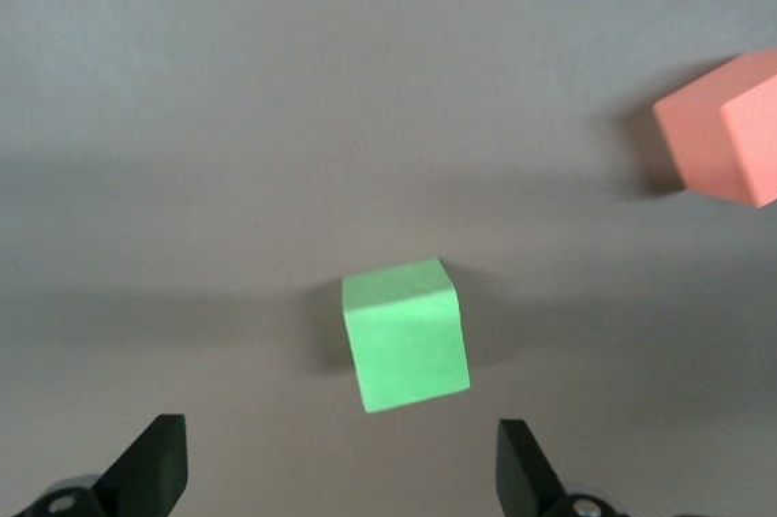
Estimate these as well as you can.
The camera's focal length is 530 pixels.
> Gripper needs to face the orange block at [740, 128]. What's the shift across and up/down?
The offset is 185 millimetres to the right and 110 millimetres up.
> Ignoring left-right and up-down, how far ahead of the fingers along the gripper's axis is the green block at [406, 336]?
117 millimetres from the fingertips.
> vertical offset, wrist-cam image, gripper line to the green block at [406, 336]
Jog 3 millimetres up.
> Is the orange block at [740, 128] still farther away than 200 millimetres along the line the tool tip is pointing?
no
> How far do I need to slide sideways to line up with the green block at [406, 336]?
Around 26 millimetres to the right.
